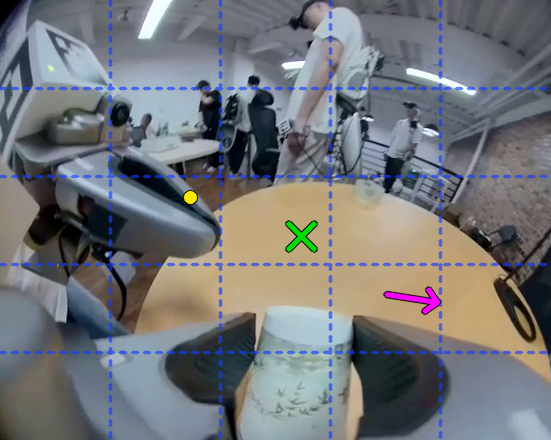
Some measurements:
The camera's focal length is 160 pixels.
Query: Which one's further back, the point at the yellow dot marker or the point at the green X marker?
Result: The point at the green X marker
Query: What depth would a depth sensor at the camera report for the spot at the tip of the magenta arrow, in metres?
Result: Approx. 0.179 m
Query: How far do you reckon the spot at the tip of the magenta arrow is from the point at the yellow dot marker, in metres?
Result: Approx. 0.395 m
